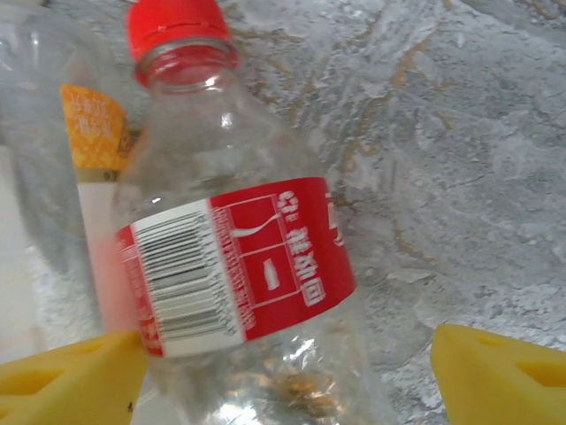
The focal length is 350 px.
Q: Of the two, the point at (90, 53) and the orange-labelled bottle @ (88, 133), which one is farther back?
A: The point at (90, 53).
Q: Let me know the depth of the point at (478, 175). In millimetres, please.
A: ~122 millimetres.
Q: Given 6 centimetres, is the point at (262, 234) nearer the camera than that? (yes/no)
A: No.
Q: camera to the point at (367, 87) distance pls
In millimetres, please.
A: ~127 millimetres.
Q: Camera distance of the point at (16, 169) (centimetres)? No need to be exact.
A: ~15 centimetres.
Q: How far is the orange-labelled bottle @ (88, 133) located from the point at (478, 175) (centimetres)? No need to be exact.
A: ~13 centimetres.
